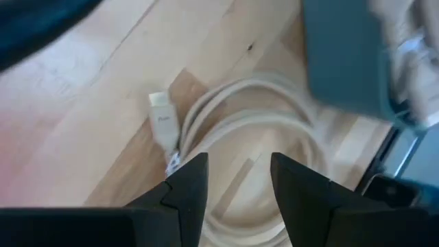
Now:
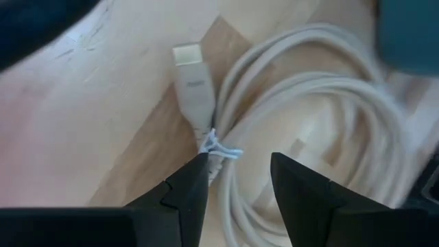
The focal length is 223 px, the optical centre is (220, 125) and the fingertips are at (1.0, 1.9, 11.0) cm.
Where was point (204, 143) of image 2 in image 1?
[171, 161]
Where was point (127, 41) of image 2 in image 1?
[116, 89]
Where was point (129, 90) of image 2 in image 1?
[115, 123]
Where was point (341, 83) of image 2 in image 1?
[281, 116]
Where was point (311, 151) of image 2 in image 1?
[260, 168]
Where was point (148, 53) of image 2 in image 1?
[130, 97]
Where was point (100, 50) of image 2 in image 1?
[96, 95]
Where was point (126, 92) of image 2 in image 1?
[113, 125]
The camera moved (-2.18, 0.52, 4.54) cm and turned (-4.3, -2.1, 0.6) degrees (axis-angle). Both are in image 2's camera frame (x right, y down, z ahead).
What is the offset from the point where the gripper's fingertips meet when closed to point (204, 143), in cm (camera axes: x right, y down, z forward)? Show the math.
Same point in image 1: (171, 161)
Lens distortion: small
With the camera's turn undone = (171, 161) rotated by (4.3, 2.1, -0.6) degrees = (180, 144)
Parallax in x = 180 - 204 = -24 px
Pixels from centre = 180 - 220 = -40 px
Depth = (focal length * move right - pixels from centre * move ahead) / parallax = (223 * (-2.18) - (-40) * 4.54) / (-24) = (-486.14 - (-181.6)) / (-24) = -304.54 / (-24) = 12.7 cm
Right of the camera = (x - centre x) * depth / focal length = (204 - 220) * 12.7 / 223 = -0.9 cm
Down from the camera = (y - centre y) * depth / focal length = (143 - 125) * 12.7 / 223 = 1.0 cm
From the fingertips = (right, down, depth) - fingertips = (-0.9, 1.0, 12.7) - (1.0, 1.9, 11.0) = (-1.9, -0.9, 1.7) cm
Between the fingers? no
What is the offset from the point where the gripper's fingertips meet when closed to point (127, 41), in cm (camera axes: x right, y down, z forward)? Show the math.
Same point in image 1: (116, 89)
Lens distortion: small
With the camera's turn undone = (116, 89) rotated by (4.3, 2.1, -0.6) degrees = (124, 73)
Parallax in y = 73 - 41 = 32 px
Pixels from centre = 73 - 125 = -52 px
Depth = (focal length * move down - pixels from centre * move ahead) / parallax = (223 * 0.52 - (-52) * 4.54) / 32 = (115.96 - (-236.08)) / 32 = 352.04 / 32 = 11.0 cm
Right of the camera = (x - centre x) * depth / focal length = (127 - 220) * 11.0 / 223 = -4.6 cm
Down from the camera = (y - centre y) * depth / focal length = (41 - 125) * 11.0 / 223 = -4.1 cm
From the fingertips = (right, down, depth) - fingertips = (-4.6, -4.1, 11.0) - (1.0, 1.9, 11.0) = (-5.6, -6.0, 0.0) cm
Between the fingers? no
